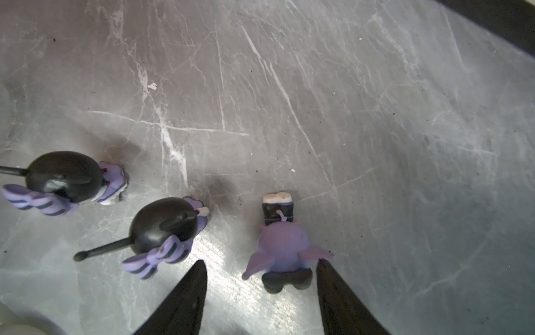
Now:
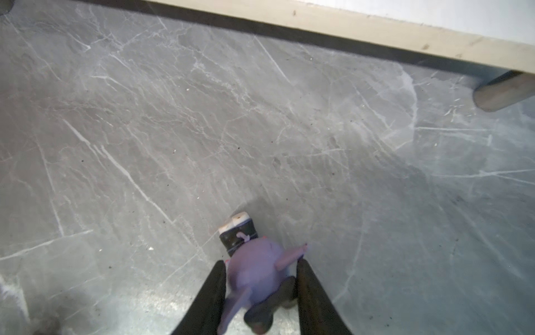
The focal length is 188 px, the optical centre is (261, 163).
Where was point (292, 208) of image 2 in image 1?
[427, 188]
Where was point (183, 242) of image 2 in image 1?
[322, 176]
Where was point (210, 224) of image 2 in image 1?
[349, 171]
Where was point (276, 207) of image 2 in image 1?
[413, 181]
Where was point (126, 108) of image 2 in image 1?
[299, 36]
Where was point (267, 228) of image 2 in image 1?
[399, 196]
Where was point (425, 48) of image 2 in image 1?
out of view
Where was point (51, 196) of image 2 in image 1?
[220, 92]
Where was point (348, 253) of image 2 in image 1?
[467, 250]
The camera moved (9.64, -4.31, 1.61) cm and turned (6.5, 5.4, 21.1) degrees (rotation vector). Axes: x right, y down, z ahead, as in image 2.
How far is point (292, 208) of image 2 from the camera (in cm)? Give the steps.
Match in image 1: (427, 188)
Lens distortion: small
Corrected for the turn = (427, 188) rotated by (-6.5, -5.4, -21.1) degrees = (400, 152)
Disparity in x = 400 − 292 = 108 px
Pixels from centre = 400 − 261 = 139 px
Depth = (focal length × move right − pixels from centre × move ahead) ÷ disparity = (188 × 9.64 − 139 × 1.61) ÷ 108 = (1812.32 − 223.79) ÷ 108 = 1588.53 ÷ 108 = 14.7 cm
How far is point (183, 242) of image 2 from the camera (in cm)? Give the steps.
Match in image 1: (322, 176)
Lens distortion: small, but non-square pixels can throw off triangulation
Estimated depth ≈ 13.9 cm
